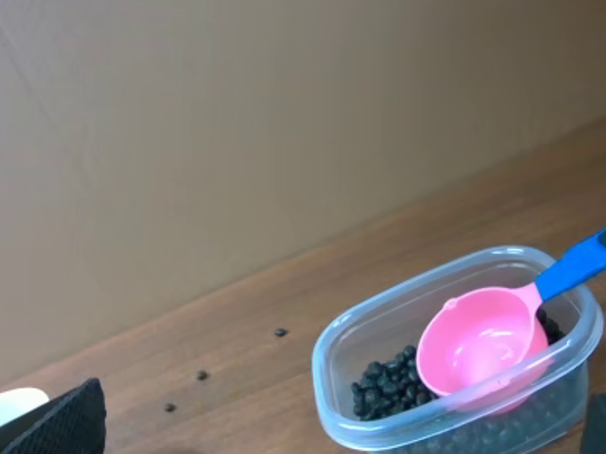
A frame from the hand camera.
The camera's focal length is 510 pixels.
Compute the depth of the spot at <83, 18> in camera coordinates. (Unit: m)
0.540 m
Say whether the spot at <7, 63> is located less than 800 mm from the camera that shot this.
Yes
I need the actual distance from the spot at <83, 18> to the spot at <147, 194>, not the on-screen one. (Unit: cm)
19.6 cm
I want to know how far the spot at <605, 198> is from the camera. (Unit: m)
0.450 m
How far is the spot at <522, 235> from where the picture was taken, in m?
0.458 m
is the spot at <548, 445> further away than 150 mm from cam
Yes
